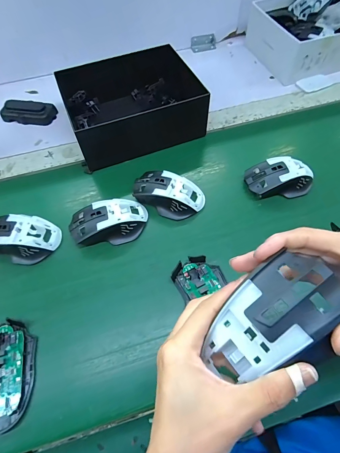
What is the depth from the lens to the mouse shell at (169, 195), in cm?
43.3
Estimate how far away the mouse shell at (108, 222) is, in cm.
41.3
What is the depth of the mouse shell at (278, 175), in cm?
44.6
